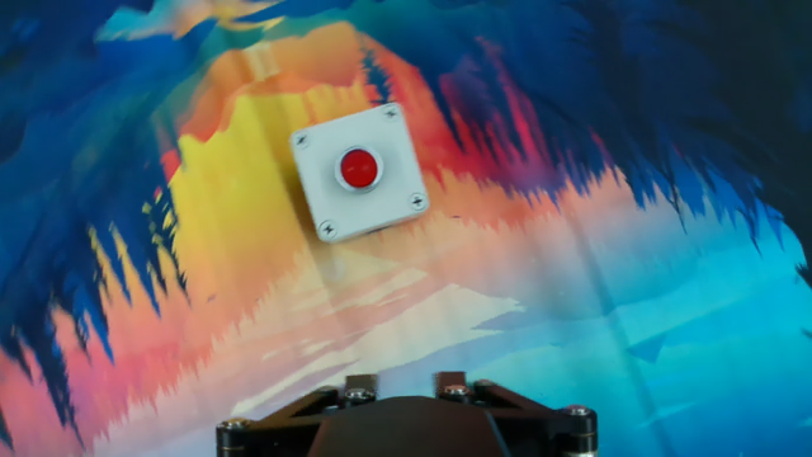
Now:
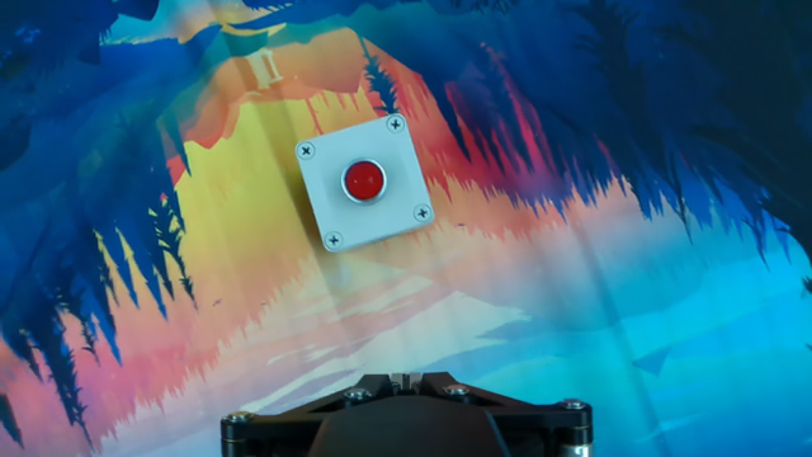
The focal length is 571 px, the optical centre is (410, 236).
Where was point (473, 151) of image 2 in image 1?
[468, 143]
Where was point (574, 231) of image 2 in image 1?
[568, 221]
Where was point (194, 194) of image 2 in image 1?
[189, 189]
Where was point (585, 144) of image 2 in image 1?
[578, 135]
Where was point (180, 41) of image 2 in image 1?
[176, 36]
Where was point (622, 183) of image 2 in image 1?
[616, 174]
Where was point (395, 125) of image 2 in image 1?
[390, 114]
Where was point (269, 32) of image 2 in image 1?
[266, 26]
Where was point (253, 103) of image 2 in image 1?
[248, 96]
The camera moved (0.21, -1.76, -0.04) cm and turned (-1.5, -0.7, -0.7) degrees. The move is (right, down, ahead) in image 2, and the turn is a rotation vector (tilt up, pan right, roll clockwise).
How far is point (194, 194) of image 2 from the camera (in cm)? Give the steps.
Match in image 1: (189, 189)
Lens distortion: small
With the camera's turn undone = (189, 189) rotated by (1.5, 0.7, 0.7) degrees = (197, 172)
Disparity in y = 172 - 194 = -22 px
Pixels from centre = 172 - 236 = -64 px
Depth = (focal length * move down - pixels from centre * move ahead) / disparity = (571 * (-1.76) - (-64) * (-0.04)) / (-22) = (-1004.96 - 2.56) / (-22) = -1007.52 / (-22) = 45.8 cm
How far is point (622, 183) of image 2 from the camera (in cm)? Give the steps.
Match in image 1: (616, 174)
Lens distortion: small
With the camera's turn undone = (616, 174) rotated by (1.5, 0.7, 0.7) degrees = (625, 161)
Disparity in y = 161 - 183 = -22 px
Pixels from centre = 161 - 236 = -75 px
Depth = (focal length * move down - pixels from centre * move ahead) / disparity = (571 * (-1.76) - (-75) * (-0.04)) / (-22) = (-1004.96 - 3) / (-22) = -1007.96 / (-22) = 45.8 cm
